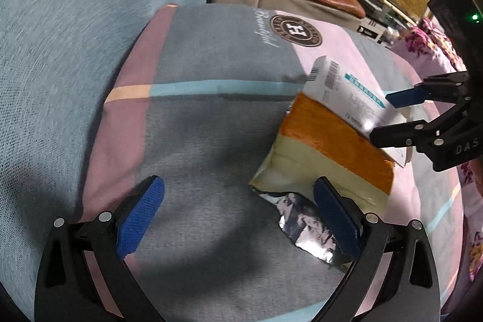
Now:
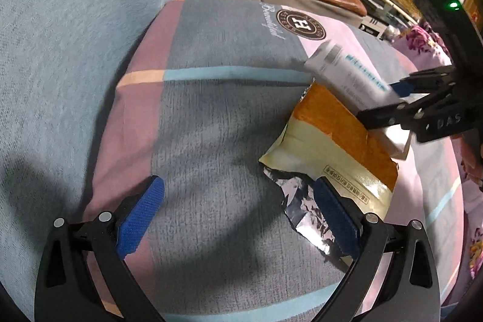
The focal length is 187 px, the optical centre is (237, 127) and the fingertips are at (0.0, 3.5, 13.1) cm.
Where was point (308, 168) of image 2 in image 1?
[300, 187]
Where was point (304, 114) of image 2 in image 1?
[291, 129]
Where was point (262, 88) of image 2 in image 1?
[251, 103]
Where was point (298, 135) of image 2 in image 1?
[287, 153]
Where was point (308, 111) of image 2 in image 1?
[296, 125]
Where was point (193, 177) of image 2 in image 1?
[179, 198]
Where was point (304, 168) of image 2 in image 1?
[296, 187]
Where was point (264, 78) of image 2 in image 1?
[253, 92]
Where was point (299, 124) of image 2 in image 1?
[286, 141]
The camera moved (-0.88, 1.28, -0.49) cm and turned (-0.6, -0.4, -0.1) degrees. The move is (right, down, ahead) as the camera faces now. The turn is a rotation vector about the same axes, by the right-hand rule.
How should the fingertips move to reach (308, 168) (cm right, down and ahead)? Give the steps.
In image 1: (300, 187)
Lens distortion: too large to triangulate
Depth by eye: about 11.8 cm
Right of the camera: about 4.7 cm
Down from the camera: about 2.8 cm
Offset = (right, down, depth) - fingertips = (4.7, 2.8, 11.8) - (0.0, 3.5, 13.1) = (4.7, -0.7, -1.3) cm
Between the fingers? maybe
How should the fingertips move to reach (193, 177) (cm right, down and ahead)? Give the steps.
In image 1: (179, 198)
Lens distortion: too large to triangulate
Depth by eye: about 12.0 cm
Right of the camera: about -3.0 cm
Down from the camera: about 3.3 cm
Offset = (right, down, depth) - fingertips = (-3.0, 3.3, 12.0) - (0.0, 3.5, 13.1) = (-3.0, -0.2, -1.1) cm
Between the fingers? maybe
